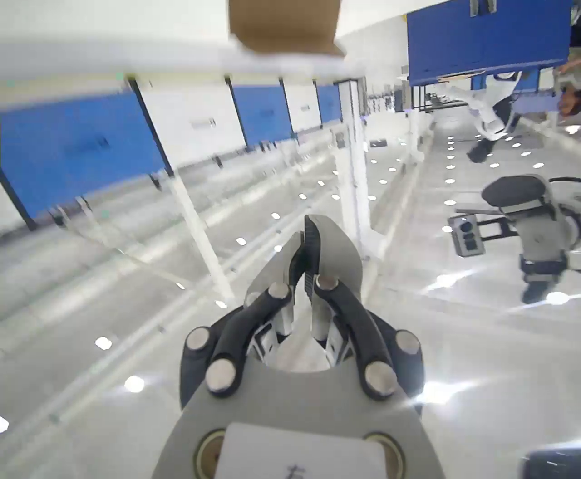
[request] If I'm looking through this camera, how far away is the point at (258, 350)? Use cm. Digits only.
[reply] 7.4
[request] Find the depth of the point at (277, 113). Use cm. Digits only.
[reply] 442.4
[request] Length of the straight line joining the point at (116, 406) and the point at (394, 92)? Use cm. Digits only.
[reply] 823.3
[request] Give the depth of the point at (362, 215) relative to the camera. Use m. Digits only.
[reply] 5.109
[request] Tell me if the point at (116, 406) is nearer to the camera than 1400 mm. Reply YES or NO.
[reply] NO.
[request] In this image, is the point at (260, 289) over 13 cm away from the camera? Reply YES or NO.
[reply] NO.
